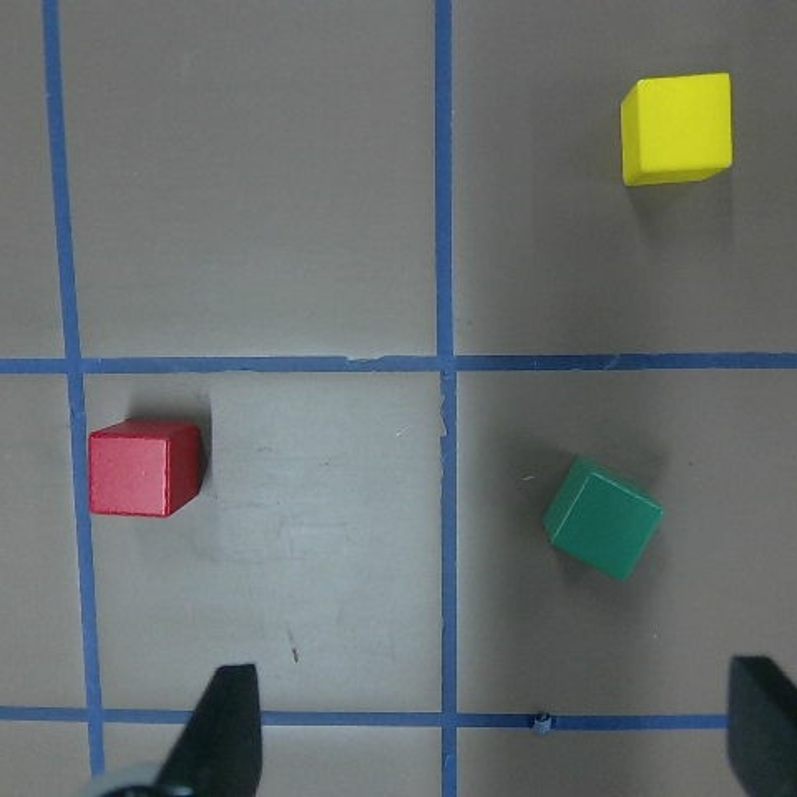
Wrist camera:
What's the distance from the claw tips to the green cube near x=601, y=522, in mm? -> Estimated at 296 mm.
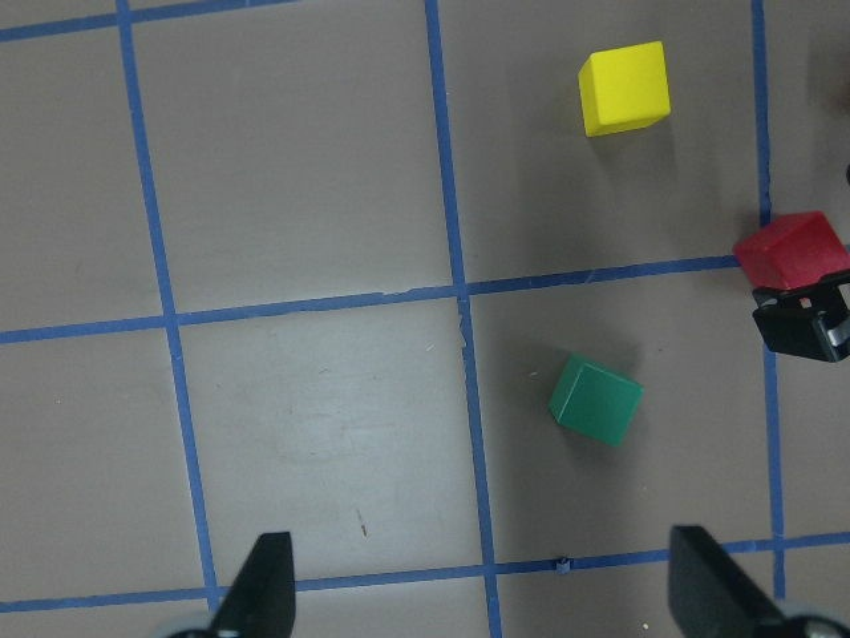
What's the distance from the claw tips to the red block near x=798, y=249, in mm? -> Estimated at 386 mm.
